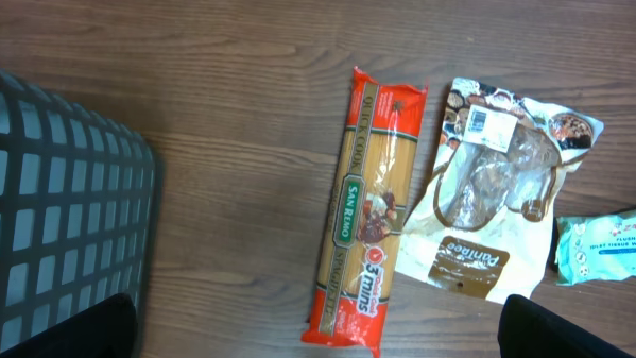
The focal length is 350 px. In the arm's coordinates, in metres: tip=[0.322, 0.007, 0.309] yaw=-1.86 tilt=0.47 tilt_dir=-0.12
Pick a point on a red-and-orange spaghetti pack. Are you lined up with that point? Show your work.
Red-and-orange spaghetti pack: at (366, 216)
Going straight down, the gripper lands at: (334, 223)
Error right in the picture: about 0.036 m
Error up in the picture: about 0.010 m
Picture right, in the arm's axes = (cos(yaw), sin(yaw)) = (cos(-1.86), sin(-1.86)) = (-0.285, -0.958)
Picture up, in the arm's axes = (-sin(yaw), cos(yaw)) = (0.958, -0.285)
Move = error right * picture right + error up * picture up = 0.036 * (-0.285, -0.958) + 0.010 * (0.958, -0.285) = (-0.001, -0.037) m
Target = tip + move = (0.322, 0.007) + (-0.001, -0.037) = (0.321, -0.030) m
Length of the move = sqrt((-0.001)^2 + (-0.037)^2) = 0.037 m
Lined up (within 0.02 m)? 0.037 >= 0.02, so no
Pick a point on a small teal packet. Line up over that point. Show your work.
Small teal packet: at (604, 242)
Going straight down, the gripper lands at: (334, 223)
Error right in the picture: about 0.282 m
Error up in the picture: about -0.014 m
Picture right, in the arm's axes = (cos(yaw), sin(yaw)) = (cos(-1.86), sin(-1.86)) = (-0.285, -0.958)
Picture up, in the arm's axes = (-sin(yaw), cos(yaw)) = (0.958, -0.285)
Move = error right * picture right + error up * picture up = 0.282 * (-0.285, -0.958) + (-0.014) * (0.958, -0.285) = (-0.094, -0.266) m
Target = tip + move = (0.322, 0.007) + (-0.094, -0.266) = (0.228, -0.259) m
Length of the move = sqrt((-0.094)^2 + (-0.266)^2) = 0.282 m
Lined up to begin with (within 0.02 m)? 0.282 >= 0.02, so no
